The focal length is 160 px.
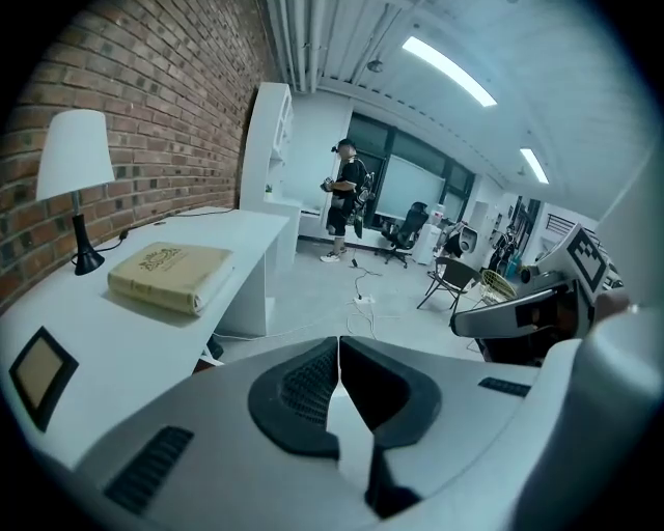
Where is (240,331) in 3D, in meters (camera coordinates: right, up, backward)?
(-0.608, -0.451, -0.883)

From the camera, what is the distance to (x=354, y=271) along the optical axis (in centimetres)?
213.5

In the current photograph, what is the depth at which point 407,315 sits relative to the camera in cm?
146.1

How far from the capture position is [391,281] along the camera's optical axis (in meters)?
2.082

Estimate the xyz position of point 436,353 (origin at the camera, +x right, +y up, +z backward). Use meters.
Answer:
(0.848, -0.754, -1.054)

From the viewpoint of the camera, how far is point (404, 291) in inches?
74.37

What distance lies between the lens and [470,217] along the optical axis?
3225mm

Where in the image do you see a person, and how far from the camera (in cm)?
(348, 191), 181.5 cm

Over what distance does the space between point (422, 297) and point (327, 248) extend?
1680mm

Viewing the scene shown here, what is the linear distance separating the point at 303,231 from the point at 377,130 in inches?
96.54

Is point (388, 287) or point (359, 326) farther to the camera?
point (388, 287)

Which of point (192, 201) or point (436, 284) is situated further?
point (436, 284)

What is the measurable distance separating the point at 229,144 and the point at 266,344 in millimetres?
1523

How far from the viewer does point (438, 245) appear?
3005 millimetres

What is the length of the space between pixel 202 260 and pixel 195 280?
6.6 centimetres

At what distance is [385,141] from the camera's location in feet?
8.379

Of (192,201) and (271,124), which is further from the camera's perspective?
(271,124)

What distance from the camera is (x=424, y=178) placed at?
3.008m
